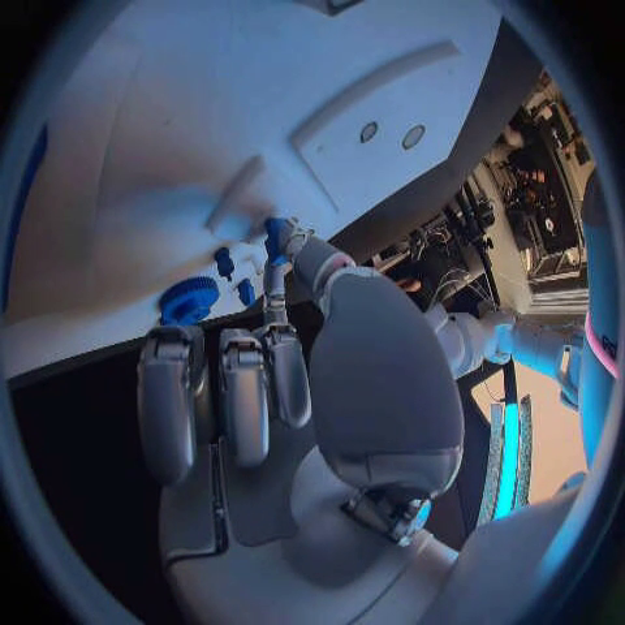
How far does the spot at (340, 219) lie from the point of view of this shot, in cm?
About 18.9 cm.
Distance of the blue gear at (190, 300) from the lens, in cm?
About 13.9 cm.
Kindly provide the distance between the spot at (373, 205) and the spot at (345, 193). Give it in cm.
About 8.0 cm.
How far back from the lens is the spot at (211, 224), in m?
About 0.095 m.
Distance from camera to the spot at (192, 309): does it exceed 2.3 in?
Yes.
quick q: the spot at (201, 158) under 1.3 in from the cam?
No.
